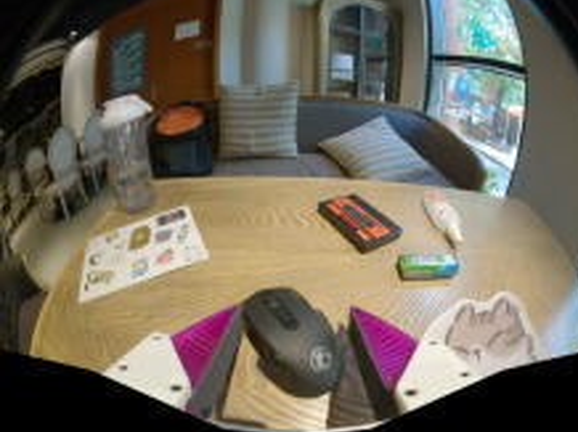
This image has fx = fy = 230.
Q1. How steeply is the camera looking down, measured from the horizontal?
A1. 34 deg

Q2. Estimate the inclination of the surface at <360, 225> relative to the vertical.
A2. 88 deg

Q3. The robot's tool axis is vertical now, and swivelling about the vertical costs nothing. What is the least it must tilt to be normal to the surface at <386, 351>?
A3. 32 deg

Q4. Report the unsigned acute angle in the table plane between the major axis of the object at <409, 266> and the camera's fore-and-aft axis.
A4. 85 deg

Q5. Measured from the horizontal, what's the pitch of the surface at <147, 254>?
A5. 0 deg

